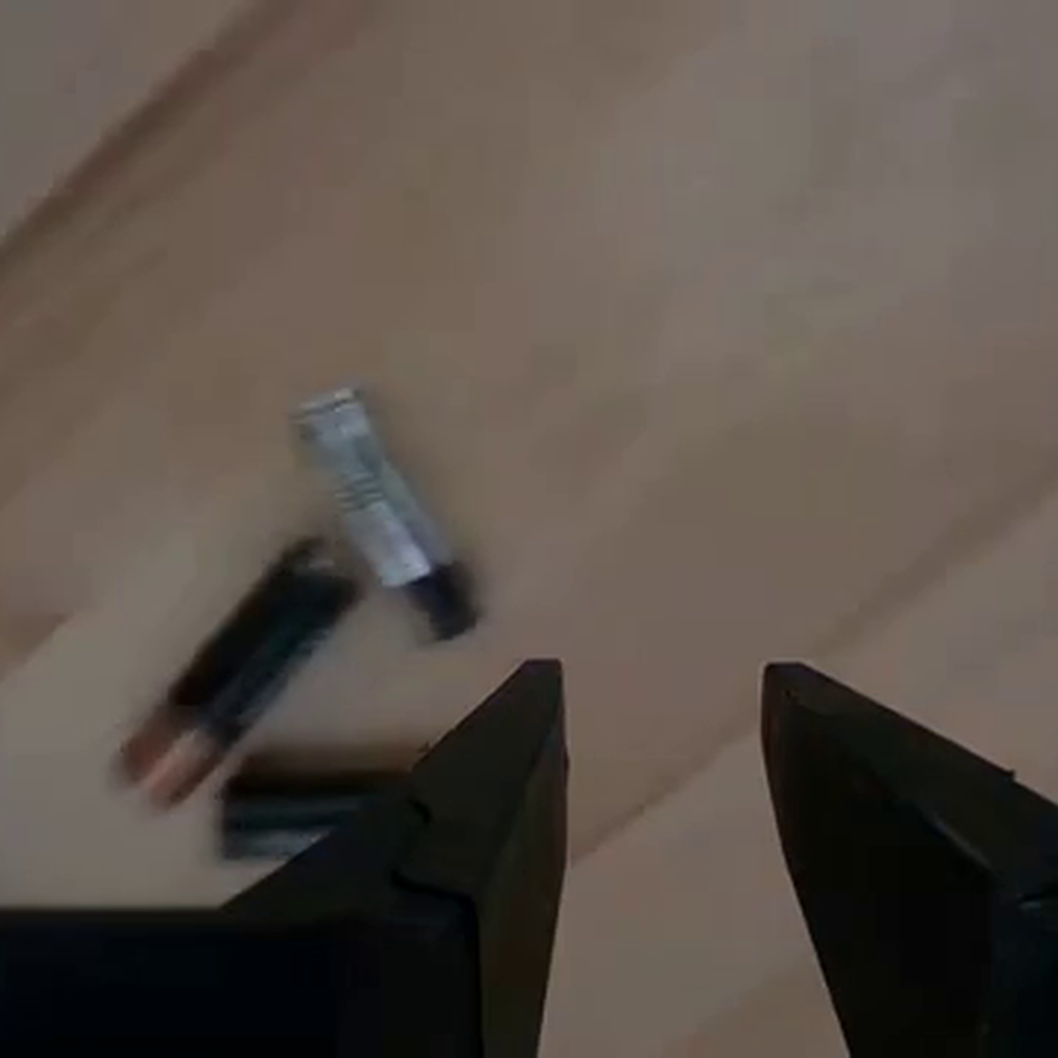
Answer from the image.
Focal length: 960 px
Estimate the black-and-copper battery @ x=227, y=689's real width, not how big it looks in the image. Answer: 1.5 cm
